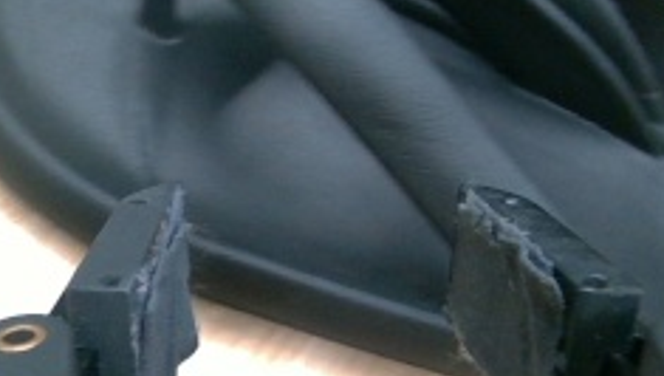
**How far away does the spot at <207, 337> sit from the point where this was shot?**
6 in

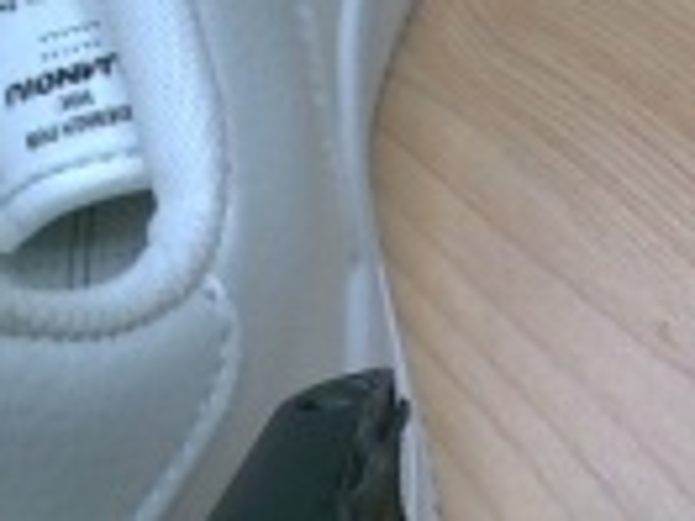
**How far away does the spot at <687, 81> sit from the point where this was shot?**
8 in

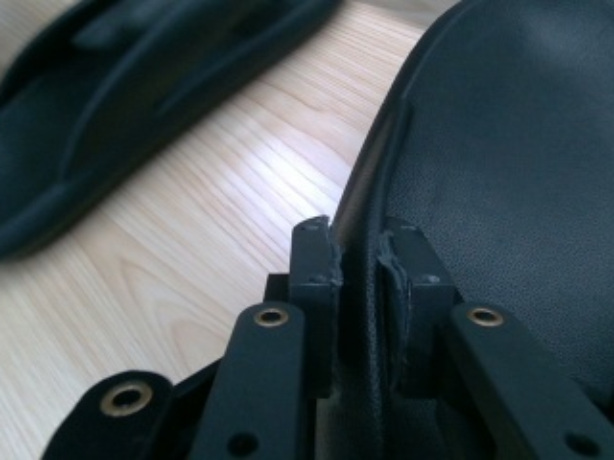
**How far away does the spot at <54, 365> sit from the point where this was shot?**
8 in

